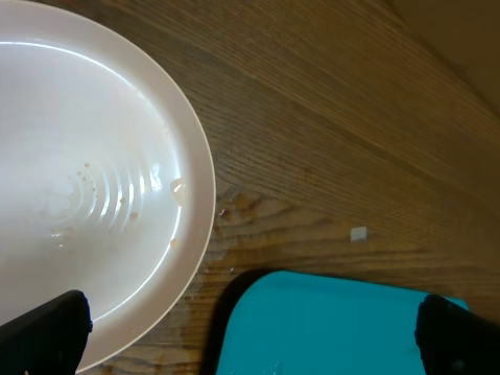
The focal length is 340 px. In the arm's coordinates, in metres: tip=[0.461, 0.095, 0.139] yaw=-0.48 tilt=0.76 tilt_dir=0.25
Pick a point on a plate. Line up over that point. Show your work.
Plate: pixel (67, 172)
Going straight down, the gripper lands at: (121, 245)
Offset right in the image ≈ -0.031 m
Offset up in the image ≈ 0.044 m
Image right, in the arm's axes = (cos(yaw), sin(yaw)) = (cos(-0.48), sin(-0.48)) = (0.887, -0.462)
Image up, in the arm's axes = (-sin(yaw), cos(yaw)) = (0.462, 0.887)
Move = offset right × image right + offset up × image up = -0.031 × (0.887, -0.462) + 0.044 × (0.462, 0.887) = (-0.007, 0.053) m
New position = tip + move = (0.461, 0.095) + (-0.007, 0.053) = (0.454, 0.148) m
Length of the move = √((-0.007)² + 0.053²) = 0.053 m
Lined up before moving (within 0.02 m)? 0.053 ≥ 0.02, so no
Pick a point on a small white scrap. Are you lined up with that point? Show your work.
Small white scrap: pixel (359, 231)
Going straight down, the gripper lands at: (121, 245)
Offset right in the image ≈ 0.240 m
Offset up in the image ≈ -0.004 m
Image right, in the arm's axes = (cos(yaw), sin(yaw)) = (cos(-0.48), sin(-0.48)) = (0.887, -0.462)
Image up, in the arm's axes = (-sin(yaw), cos(yaw)) = (0.462, 0.887)
Move = offset right × image right + offset up × image up = 0.240 × (0.887, -0.462) + (-0.004) × (0.462, 0.887) = (0.211, -0.114) m
New position = tip + move = (0.461, 0.095) + (0.211, -0.114) = (0.672, -0.019) m
Length of the move = √(0.211² + (-0.114)²) = 0.240 m
Lined up (within 0.02 m)? 0.240 ≥ 0.02, so no
